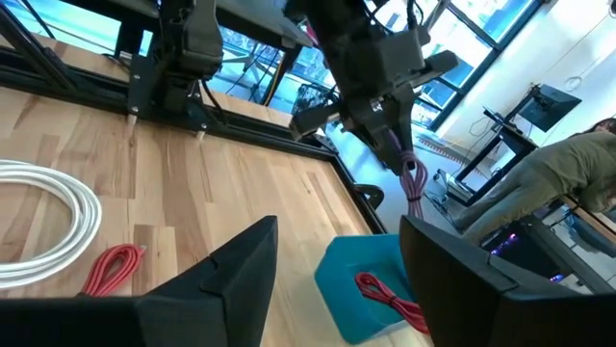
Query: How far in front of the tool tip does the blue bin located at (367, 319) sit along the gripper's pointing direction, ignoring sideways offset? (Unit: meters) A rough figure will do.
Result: 0.17
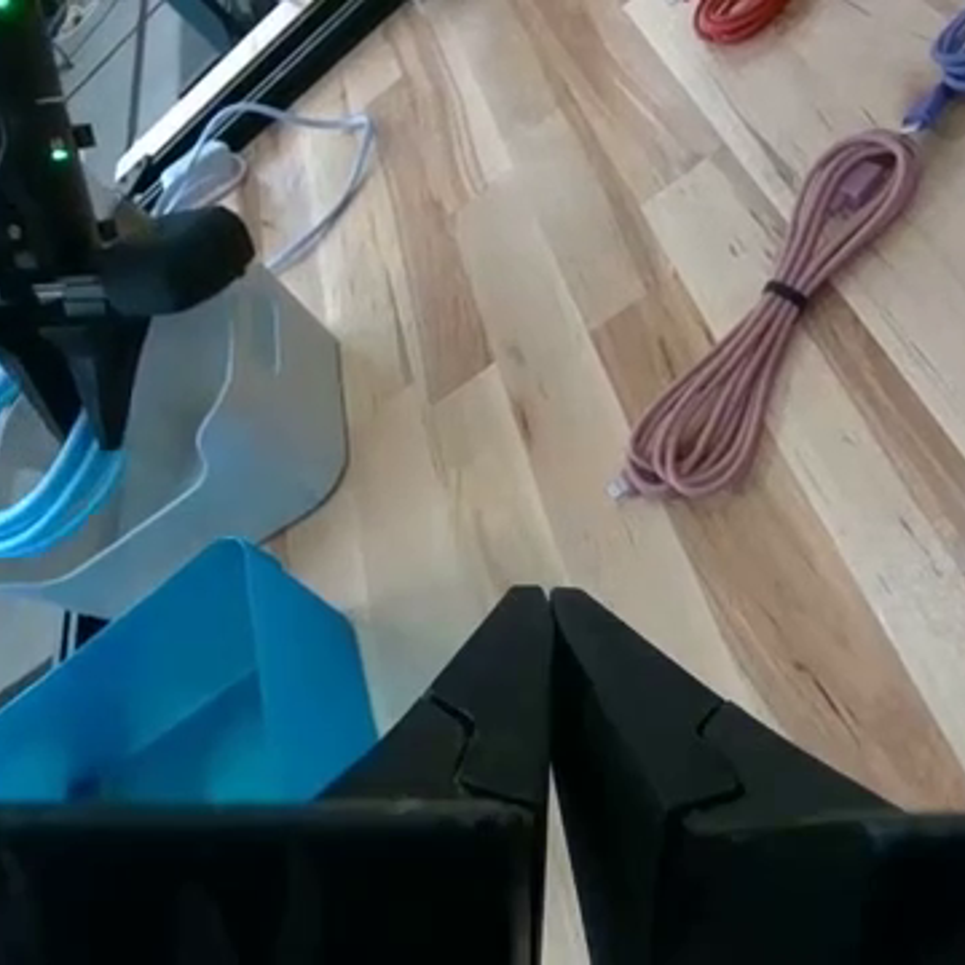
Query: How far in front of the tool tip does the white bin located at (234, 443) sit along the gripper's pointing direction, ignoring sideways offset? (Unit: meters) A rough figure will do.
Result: 0.27
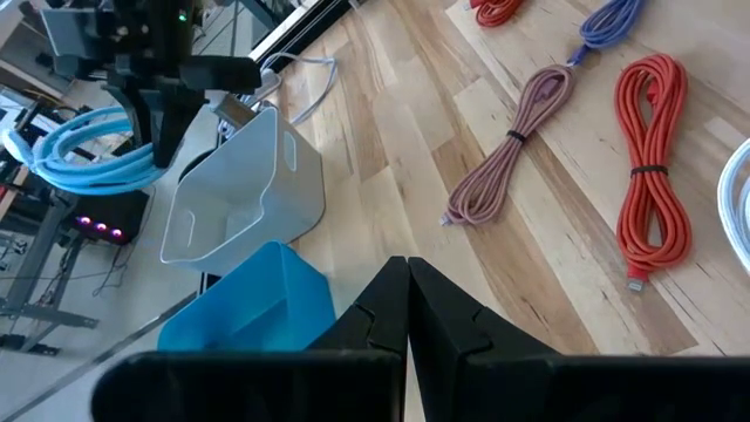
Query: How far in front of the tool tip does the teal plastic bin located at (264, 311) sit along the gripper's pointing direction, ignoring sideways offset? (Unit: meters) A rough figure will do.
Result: 0.26
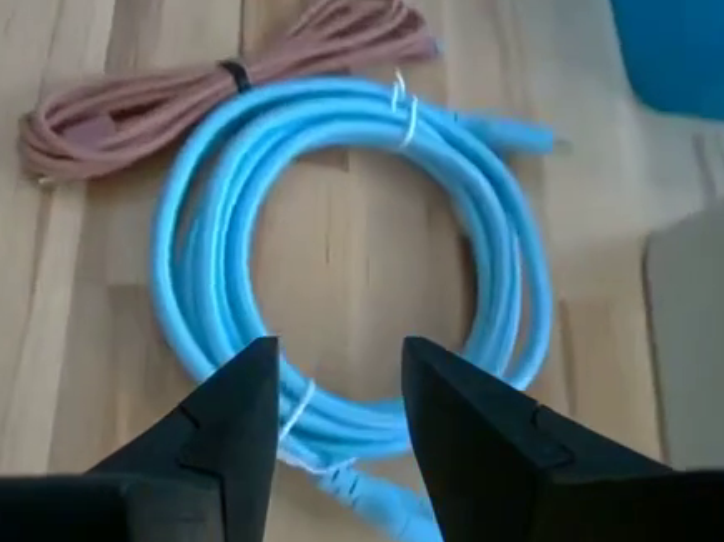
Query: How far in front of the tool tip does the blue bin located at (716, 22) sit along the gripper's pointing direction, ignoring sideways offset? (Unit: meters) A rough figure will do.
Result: 0.14
